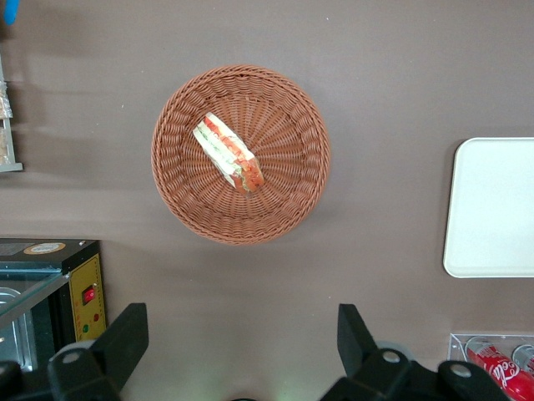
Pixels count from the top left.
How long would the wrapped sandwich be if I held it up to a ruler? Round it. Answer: Probably 15 cm.
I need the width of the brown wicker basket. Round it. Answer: Close to 29 cm.
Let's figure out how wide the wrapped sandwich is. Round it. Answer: The wrapped sandwich: about 5 cm.
